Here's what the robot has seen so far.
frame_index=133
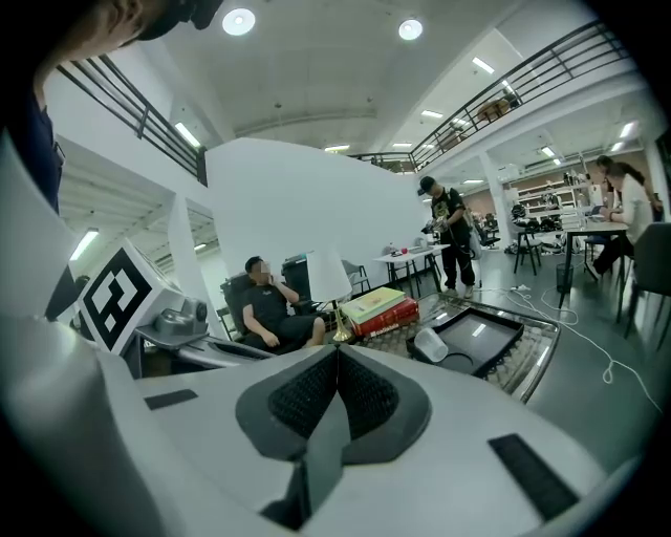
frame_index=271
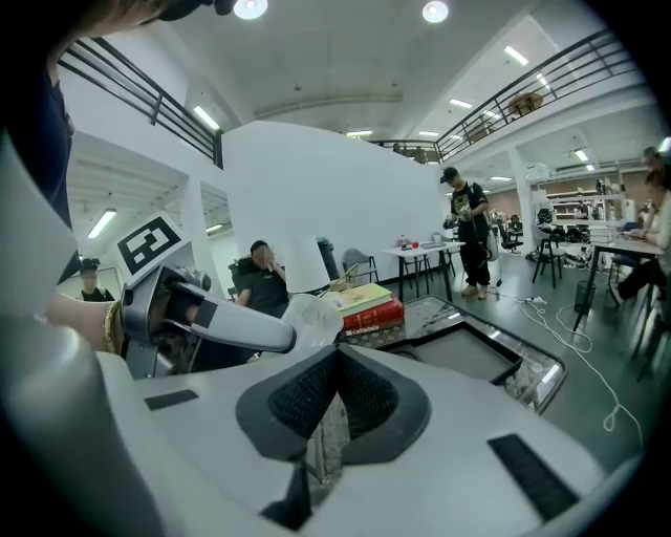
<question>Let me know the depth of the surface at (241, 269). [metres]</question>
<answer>The surface at (241, 269) sits about 1.52 metres away.</answer>
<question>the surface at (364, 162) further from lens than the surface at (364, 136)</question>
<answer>no</answer>
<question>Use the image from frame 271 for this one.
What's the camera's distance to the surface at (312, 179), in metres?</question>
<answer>I'd estimate 2.43 metres.</answer>
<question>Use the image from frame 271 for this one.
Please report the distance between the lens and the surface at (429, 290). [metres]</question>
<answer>Estimated at 2.20 metres.</answer>
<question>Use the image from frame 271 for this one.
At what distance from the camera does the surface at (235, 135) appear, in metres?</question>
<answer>2.20 metres.</answer>
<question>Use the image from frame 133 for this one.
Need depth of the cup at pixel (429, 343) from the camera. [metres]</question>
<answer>It's about 0.37 metres away.</answer>
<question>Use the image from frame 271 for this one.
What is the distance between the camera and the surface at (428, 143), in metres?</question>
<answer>Around 3.91 metres.</answer>
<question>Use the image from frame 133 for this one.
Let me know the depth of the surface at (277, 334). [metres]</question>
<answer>The depth is 1.16 metres.</answer>
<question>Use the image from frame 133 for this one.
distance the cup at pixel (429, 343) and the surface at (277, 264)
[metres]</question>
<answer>The distance is about 2.45 metres.</answer>
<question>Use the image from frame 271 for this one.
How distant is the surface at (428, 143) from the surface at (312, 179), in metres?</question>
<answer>About 4.47 metres, straight-line.</answer>
